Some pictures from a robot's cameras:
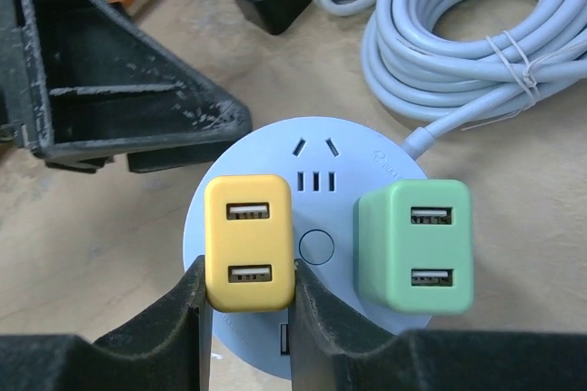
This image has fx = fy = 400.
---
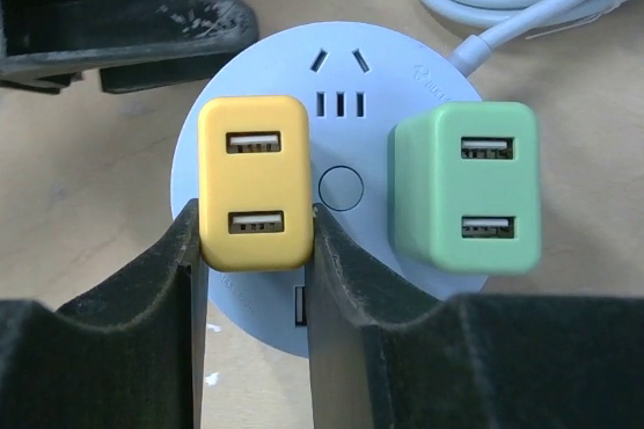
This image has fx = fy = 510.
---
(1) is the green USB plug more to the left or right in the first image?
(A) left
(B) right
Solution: (B)
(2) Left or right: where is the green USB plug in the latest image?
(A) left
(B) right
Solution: (B)
